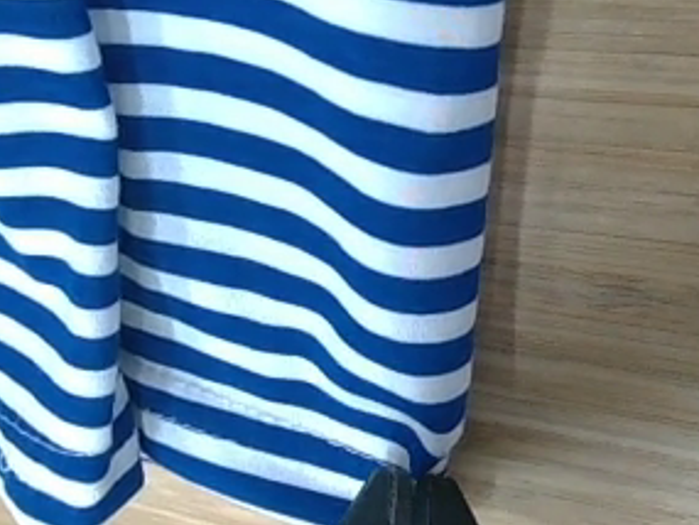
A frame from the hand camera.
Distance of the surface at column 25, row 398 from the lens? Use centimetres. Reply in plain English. In camera coordinates, the surface at column 25, row 398 has a depth of 16.2 cm.
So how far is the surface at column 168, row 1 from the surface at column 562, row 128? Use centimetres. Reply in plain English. The actual distance between the surface at column 168, row 1 and the surface at column 562, row 128 is close to 5.3 cm.
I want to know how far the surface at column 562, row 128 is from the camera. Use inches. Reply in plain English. From where the picture was taken, the surface at column 562, row 128 is about 4.6 in away.
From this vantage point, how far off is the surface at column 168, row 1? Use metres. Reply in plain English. The z-distance from the camera to the surface at column 168, row 1 is 0.129 m.
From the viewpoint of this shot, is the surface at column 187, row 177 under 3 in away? no
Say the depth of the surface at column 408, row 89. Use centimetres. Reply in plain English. The camera sees the surface at column 408, row 89 at a depth of 11.2 cm.
